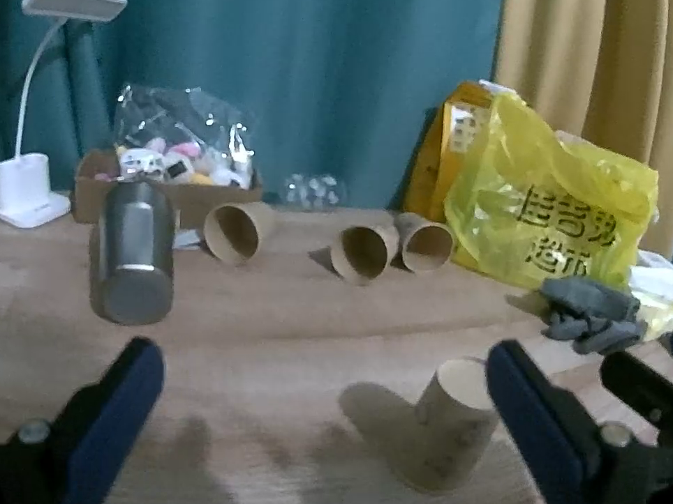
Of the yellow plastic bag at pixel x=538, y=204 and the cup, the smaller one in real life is the cup.
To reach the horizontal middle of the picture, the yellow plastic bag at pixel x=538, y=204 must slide left.
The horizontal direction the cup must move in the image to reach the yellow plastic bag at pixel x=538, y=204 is right.
